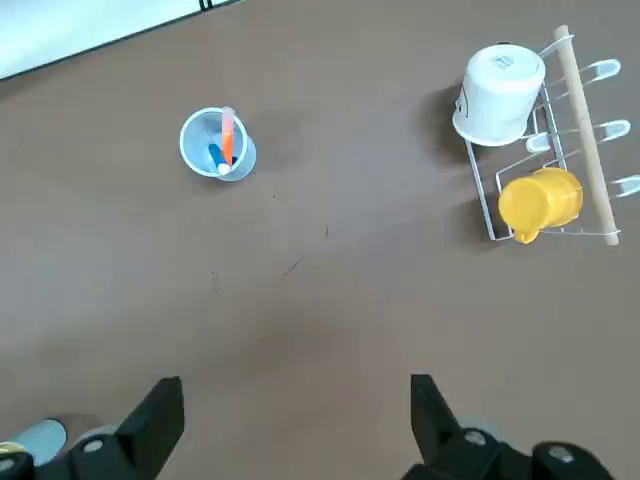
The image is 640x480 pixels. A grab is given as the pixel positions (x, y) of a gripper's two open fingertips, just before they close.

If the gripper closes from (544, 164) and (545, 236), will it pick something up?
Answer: Yes

